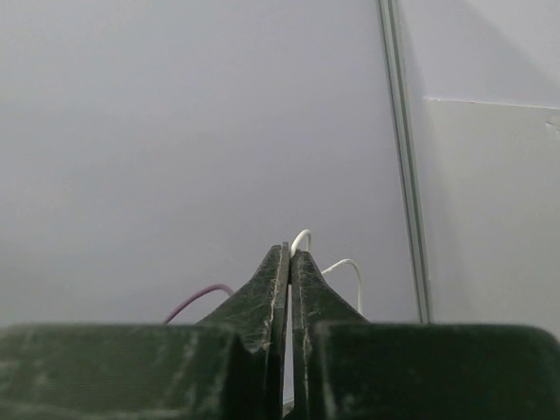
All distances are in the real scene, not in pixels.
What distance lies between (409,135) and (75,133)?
2.191 feet

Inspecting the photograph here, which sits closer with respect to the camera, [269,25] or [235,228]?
[269,25]

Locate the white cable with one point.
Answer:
(302, 236)

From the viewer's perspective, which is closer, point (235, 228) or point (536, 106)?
point (536, 106)

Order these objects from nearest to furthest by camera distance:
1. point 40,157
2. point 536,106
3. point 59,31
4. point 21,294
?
point 536,106, point 59,31, point 40,157, point 21,294

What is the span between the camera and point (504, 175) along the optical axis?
0.655 metres

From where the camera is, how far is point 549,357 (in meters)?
0.032

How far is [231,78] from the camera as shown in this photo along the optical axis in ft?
2.560

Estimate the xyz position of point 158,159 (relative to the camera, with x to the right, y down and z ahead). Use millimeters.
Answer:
(-231, -96, 789)

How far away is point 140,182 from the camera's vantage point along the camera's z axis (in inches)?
31.22

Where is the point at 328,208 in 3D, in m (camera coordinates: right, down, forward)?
(0.109, -0.003, 0.908)

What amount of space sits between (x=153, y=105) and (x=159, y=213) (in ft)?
0.680

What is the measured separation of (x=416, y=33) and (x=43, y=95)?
2.251ft

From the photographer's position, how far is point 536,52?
53.7 cm

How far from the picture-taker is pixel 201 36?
0.747 metres

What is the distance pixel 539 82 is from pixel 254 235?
58.1cm

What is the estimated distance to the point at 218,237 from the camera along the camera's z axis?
0.864m

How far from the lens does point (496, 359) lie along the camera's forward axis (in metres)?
0.032
